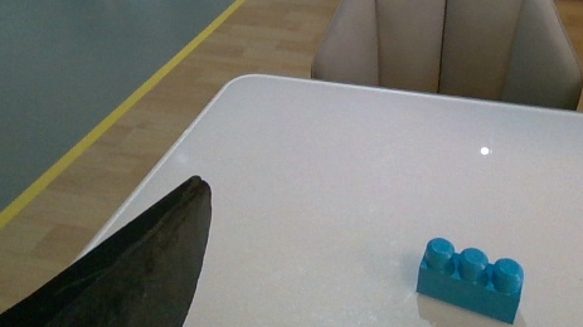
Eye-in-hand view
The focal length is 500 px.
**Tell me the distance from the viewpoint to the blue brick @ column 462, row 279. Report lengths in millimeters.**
454 mm.

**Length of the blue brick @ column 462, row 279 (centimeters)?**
9.1 cm.

